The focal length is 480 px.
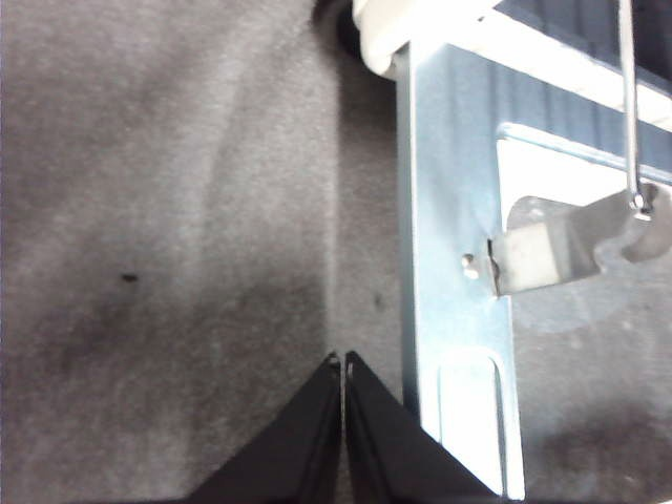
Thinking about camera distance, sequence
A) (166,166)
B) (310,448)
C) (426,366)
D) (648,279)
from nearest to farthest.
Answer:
(310,448), (426,366), (166,166), (648,279)

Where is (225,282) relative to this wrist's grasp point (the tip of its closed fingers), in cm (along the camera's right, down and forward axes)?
(-3.2, -2.2, 0.3)

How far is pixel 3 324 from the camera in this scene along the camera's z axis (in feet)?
0.334

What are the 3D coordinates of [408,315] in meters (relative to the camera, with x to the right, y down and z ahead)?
(0.014, 0.014, 0.106)

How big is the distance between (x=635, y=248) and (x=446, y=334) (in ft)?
0.139

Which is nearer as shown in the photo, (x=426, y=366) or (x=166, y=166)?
(x=426, y=366)

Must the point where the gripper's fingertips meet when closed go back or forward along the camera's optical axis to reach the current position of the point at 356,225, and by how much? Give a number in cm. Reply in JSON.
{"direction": "forward", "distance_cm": 2.6}

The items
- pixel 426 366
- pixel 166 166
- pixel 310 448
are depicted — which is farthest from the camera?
pixel 166 166

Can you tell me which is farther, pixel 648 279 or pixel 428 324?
pixel 648 279

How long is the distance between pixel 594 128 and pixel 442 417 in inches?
4.13

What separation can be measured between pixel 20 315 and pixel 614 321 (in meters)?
0.213

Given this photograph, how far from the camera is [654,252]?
0.099 metres

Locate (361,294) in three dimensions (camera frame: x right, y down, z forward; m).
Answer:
(0.005, 0.013, 0.146)

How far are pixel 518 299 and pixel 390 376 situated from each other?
6.4 centimetres

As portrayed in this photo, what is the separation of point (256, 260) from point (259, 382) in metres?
0.033

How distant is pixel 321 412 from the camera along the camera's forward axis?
0.299ft

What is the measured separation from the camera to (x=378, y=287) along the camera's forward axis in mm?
149

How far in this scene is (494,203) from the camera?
0.119 meters

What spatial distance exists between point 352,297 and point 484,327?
44 millimetres

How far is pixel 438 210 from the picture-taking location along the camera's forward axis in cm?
11.1

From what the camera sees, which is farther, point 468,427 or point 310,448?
point 468,427

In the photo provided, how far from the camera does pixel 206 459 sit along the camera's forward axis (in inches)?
4.60

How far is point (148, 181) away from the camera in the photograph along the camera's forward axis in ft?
0.396

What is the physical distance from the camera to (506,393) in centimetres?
11.3

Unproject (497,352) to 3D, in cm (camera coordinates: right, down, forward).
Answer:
(3.6, 2.3, 11.3)

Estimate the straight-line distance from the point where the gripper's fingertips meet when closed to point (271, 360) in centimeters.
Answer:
2.1

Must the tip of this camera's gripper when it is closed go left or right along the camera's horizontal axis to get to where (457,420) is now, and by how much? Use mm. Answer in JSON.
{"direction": "right", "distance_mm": 24}
